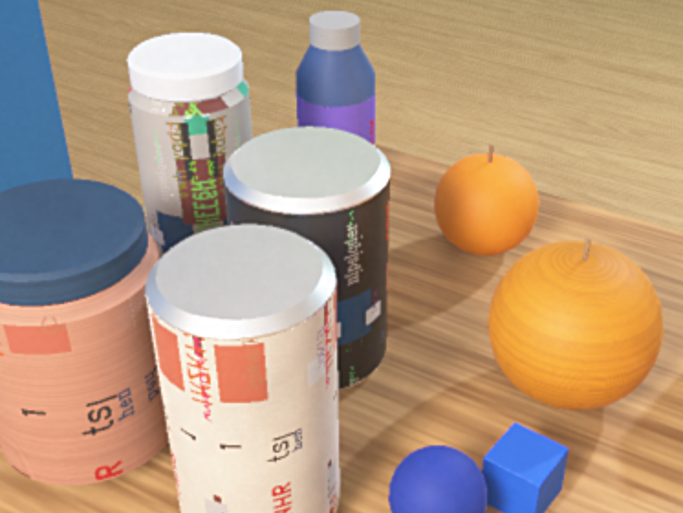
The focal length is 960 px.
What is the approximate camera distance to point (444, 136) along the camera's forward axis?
222.3cm

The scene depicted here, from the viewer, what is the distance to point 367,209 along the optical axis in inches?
16.14

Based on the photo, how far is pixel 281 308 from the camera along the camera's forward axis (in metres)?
0.318

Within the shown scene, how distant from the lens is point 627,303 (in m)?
0.408

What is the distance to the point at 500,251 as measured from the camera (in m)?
0.541

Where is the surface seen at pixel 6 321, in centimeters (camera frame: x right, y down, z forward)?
(-12.4, 2.4, 36.2)

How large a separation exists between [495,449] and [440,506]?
44 mm

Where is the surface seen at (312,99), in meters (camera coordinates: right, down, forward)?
(-0.017, -0.094, 0.575)

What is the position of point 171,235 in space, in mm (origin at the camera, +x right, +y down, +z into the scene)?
(-89, -11, 506)

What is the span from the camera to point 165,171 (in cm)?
48.4

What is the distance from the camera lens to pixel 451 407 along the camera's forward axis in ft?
1.484

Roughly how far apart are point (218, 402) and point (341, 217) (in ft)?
0.354

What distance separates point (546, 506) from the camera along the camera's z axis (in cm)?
39.7

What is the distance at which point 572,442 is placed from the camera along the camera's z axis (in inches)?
17.01
